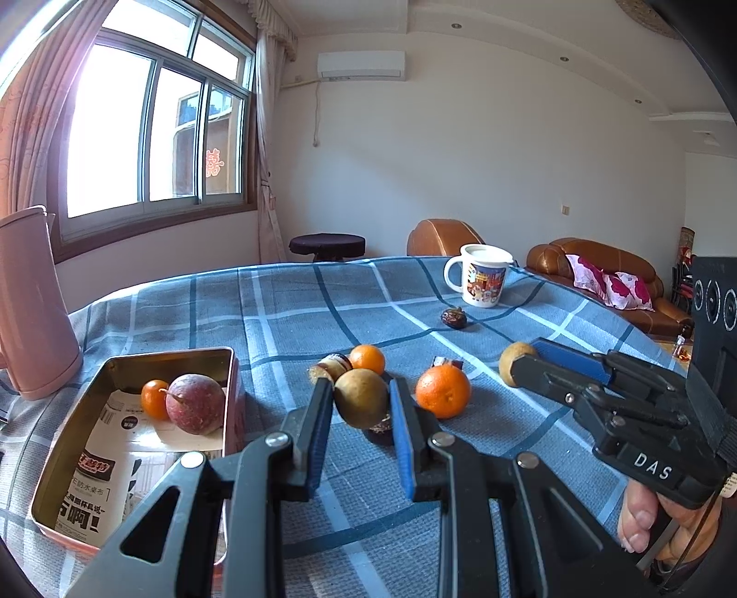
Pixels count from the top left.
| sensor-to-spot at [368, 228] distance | 8 feet. |
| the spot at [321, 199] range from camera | 8 feet. |
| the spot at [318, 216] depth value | 8 feet. |
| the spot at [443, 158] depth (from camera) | 7 feet. |
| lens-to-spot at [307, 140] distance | 7 feet. |
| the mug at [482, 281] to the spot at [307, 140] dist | 8 feet. |
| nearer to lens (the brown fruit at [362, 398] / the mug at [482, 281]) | The brown fruit. |
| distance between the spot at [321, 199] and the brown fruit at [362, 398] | 8 feet. |
